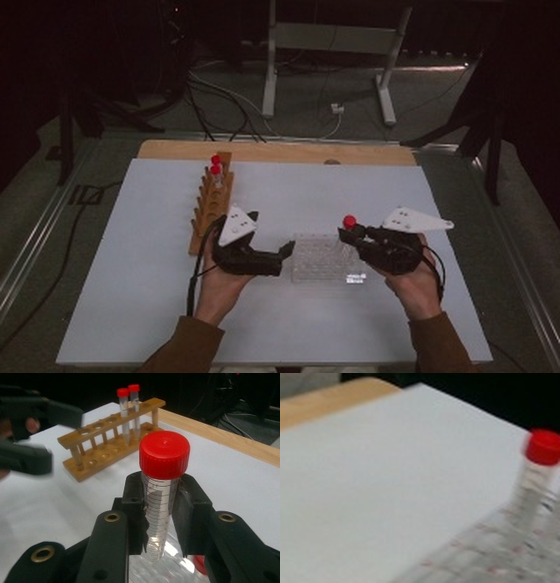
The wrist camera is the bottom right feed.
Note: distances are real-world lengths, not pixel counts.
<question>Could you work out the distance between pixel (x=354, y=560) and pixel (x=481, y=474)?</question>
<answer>18.2 cm</answer>
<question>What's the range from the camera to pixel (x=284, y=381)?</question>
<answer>208.7 cm</answer>
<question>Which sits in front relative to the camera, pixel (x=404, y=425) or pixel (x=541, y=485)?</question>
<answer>pixel (x=541, y=485)</answer>
